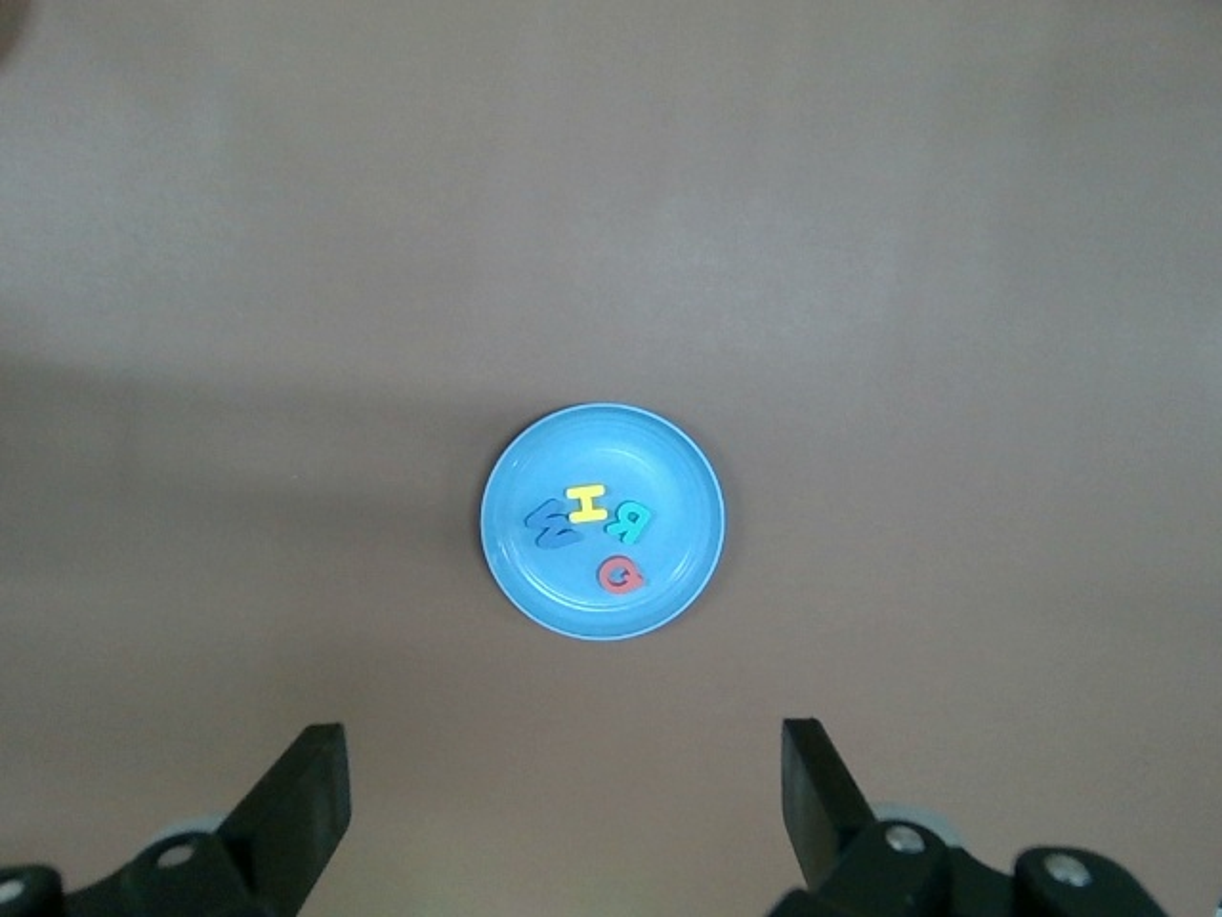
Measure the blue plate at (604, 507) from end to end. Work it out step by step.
Real size ≈ 19.6 cm
Endpoints: (518, 606), (687, 437)
Size in pixels = sqrt((687 - 518)^2 + (606 - 437)^2) = 239 px
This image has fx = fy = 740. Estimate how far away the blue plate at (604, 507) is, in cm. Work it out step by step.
Distance = focal length * real size / size in pixels = 740 * 19.6 / 239 = 60.7 cm
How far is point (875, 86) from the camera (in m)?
0.567
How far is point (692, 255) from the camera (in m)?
0.586
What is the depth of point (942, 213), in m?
0.584
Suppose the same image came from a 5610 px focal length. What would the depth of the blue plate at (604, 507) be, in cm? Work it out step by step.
Distance = focal length * real size / size in pixels = 5610 * 19.6 / 239 = 460.1 cm
